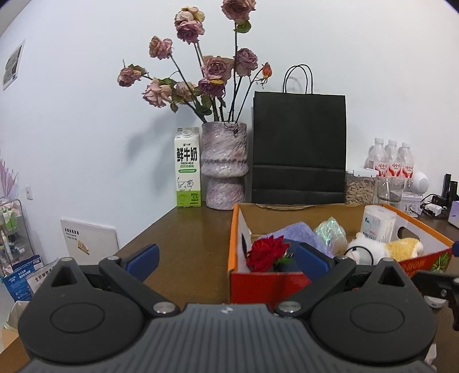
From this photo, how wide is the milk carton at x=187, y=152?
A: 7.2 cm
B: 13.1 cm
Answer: A
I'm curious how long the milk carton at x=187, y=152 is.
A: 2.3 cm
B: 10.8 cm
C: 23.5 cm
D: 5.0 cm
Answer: C
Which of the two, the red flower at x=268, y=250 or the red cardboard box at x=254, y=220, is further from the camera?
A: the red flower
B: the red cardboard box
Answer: B
